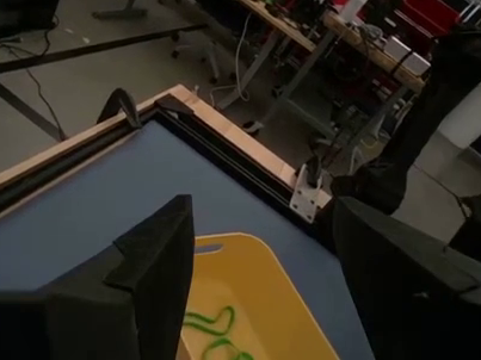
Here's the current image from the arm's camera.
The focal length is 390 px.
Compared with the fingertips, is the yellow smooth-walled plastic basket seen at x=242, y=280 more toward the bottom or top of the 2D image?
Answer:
bottom
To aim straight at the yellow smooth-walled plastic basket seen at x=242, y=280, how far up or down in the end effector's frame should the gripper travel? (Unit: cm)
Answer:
down 25.2
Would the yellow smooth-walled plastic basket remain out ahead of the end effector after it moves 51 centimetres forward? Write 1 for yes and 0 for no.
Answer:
0
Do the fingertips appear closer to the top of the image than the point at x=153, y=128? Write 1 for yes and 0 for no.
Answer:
0
